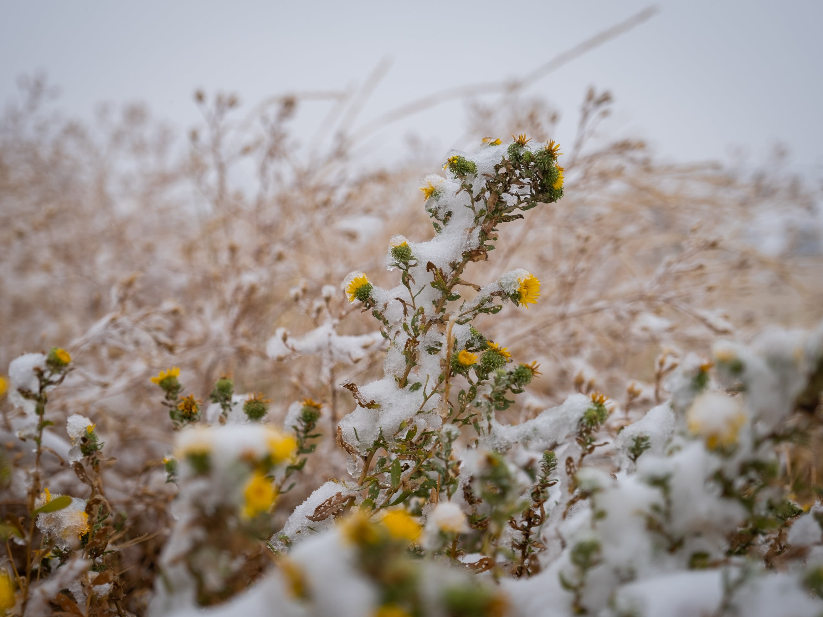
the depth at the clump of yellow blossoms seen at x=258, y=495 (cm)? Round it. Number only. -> 26
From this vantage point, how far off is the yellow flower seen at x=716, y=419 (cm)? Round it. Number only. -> 27
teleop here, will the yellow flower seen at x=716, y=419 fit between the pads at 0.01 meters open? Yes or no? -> no
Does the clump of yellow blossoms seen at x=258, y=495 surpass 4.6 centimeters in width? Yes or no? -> no
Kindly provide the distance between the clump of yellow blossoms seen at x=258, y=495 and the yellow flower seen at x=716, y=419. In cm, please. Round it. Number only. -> 24
